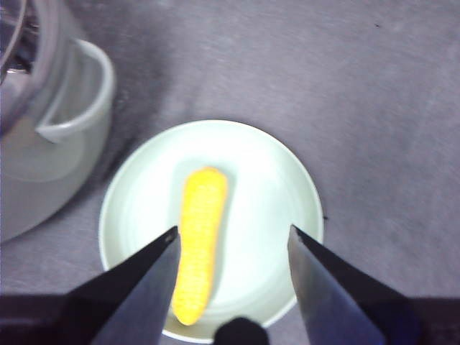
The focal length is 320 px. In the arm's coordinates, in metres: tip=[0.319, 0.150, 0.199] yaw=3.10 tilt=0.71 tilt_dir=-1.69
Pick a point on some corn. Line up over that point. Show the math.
Corn: pixel (205, 190)
Spot straight below the gripper: (220, 263)
Offset right in the picture ≈ -0.015 m
Offset up in the picture ≈ 0.059 m
Picture right, in the arm's axes = (cos(yaw), sin(yaw)) = (cos(3.10), sin(3.10)) = (-0.999, 0.042)
Picture up, in the arm's axes = (-sin(yaw), cos(yaw)) = (-0.042, -0.999)
Move = offset right * picture right + offset up * picture up = -0.015 * (-0.999, 0.042) + 0.059 * (-0.042, -0.999) = (0.013, -0.060) m
New position = tip + move = (0.319, 0.150) + (0.013, -0.060) = (0.332, 0.090) m
Length of the move = sqrt(0.013^2 + (-0.060)^2) = 0.061 m
Lined up before moving (within 0.02 m)? 0.061 >= 0.02, so no
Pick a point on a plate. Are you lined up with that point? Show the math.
Plate: pixel (272, 197)
Spot straight below the gripper: (220, 263)
Offset right in the picture ≈ 0.051 m
Offset up in the picture ≈ 0.064 m
Picture right, in the arm's axes = (cos(yaw), sin(yaw)) = (cos(3.10), sin(3.10)) = (-0.999, 0.042)
Picture up, in the arm's axes = (-sin(yaw), cos(yaw)) = (-0.042, -0.999)
Move = offset right * picture right + offset up * picture up = 0.051 * (-0.999, 0.042) + 0.064 * (-0.042, -0.999) = (-0.054, -0.062) m
New position = tip + move = (0.319, 0.150) + (-0.054, -0.062) = (0.265, 0.088) m
Length of the move = sqrt((-0.054)^2 + (-0.062)^2) = 0.082 m
Lined up (within 0.02 m)? 0.082 >= 0.02, so no
